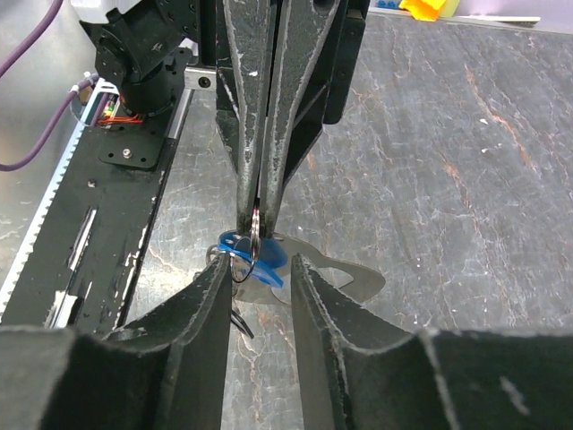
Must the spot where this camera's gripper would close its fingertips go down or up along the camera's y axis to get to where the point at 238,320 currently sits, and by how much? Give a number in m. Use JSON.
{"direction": "down", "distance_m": 0.087}

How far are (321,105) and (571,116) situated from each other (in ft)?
1.657

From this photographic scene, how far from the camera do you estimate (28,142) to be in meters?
0.455

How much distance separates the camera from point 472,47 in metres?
0.575

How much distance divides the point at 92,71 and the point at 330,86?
0.460 meters

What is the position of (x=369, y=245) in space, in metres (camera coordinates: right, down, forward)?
(0.089, 0.034, 0.427)

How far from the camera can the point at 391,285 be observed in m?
0.409

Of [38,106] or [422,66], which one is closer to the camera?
[38,106]

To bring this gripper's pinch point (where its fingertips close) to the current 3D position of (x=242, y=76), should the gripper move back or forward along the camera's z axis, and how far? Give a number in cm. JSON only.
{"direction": "back", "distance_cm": 1.9}

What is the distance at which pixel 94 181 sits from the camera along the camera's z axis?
432 mm

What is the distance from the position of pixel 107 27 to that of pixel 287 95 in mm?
300

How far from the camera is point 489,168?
1.579ft

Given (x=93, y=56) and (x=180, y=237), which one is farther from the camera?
(x=93, y=56)

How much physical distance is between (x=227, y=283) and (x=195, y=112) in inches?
16.35

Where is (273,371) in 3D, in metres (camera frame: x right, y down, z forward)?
(-0.013, 0.148, 0.364)

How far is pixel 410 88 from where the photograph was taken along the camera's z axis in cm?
53.2

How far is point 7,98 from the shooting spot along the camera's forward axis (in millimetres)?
482

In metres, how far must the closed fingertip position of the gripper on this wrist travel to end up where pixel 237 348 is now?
0.251

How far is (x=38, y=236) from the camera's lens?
401mm

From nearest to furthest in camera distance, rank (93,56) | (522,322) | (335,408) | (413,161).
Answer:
1. (335,408)
2. (522,322)
3. (413,161)
4. (93,56)

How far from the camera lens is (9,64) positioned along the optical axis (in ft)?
1.108

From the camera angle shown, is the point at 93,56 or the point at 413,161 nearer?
the point at 413,161

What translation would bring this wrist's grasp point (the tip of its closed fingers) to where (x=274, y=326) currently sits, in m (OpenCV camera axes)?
(-0.002, 0.093, 0.233)

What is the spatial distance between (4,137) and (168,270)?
278mm

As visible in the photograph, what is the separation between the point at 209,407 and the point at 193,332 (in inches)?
0.92

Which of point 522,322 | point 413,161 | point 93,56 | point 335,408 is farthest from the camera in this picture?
point 93,56

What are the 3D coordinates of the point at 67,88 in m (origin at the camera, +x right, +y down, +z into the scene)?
(-0.291, -0.169, 0.497)
